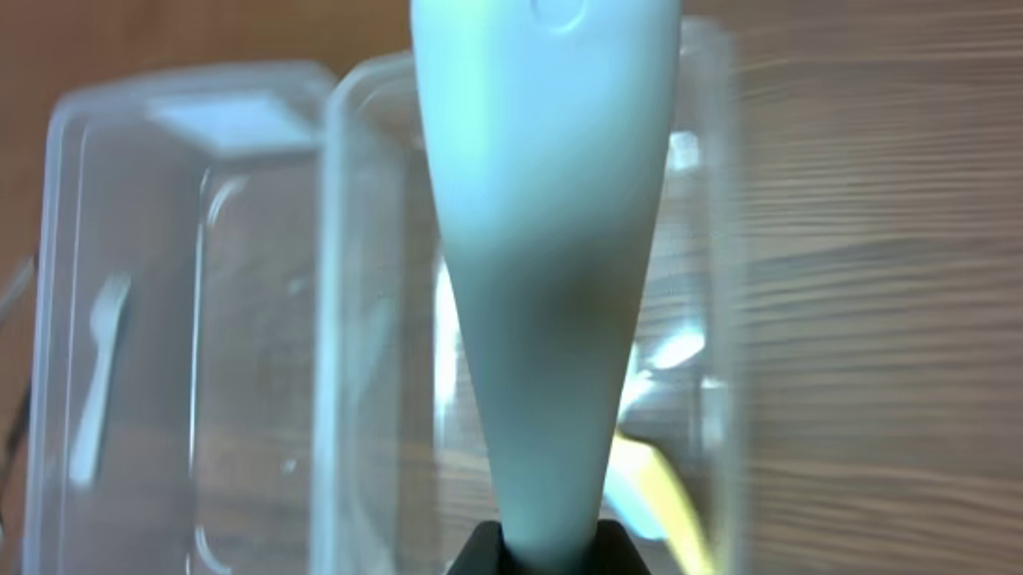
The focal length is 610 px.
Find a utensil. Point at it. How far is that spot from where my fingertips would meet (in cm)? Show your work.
Where the fingertips would meet: pixel (542, 556), depth ≈ 9.5 cm
Utensil: pixel (114, 290), depth ≈ 44.9 cm
Forward = object depth - fingertip depth = 44.9 - 9.5 = 35.4 cm
Right of the fingertips ≈ -32.0 cm
Down from the fingertips ≈ -6.7 cm
Straight-line distance = sqrt(forward^2 + right^2 + down^2) = sqrt(35.4^2 + (-32.0)^2 + (-6.7)^2) = 48.2 cm
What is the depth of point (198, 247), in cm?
43.4
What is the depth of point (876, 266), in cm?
32.0
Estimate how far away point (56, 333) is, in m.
0.340
